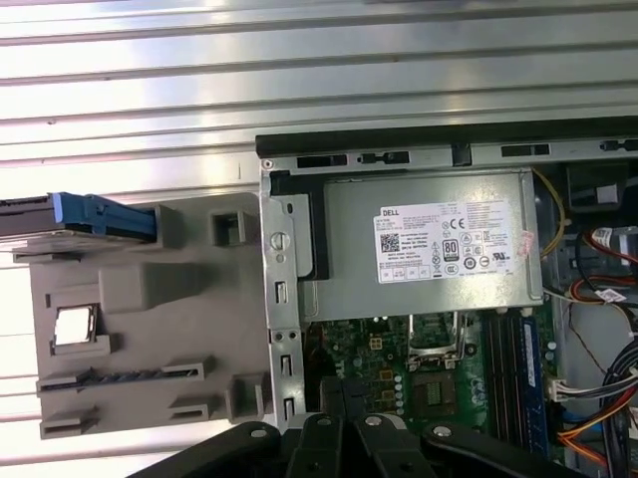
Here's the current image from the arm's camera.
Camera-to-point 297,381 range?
20.3 cm

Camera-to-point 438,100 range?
38.8 cm

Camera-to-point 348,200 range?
22.0 cm

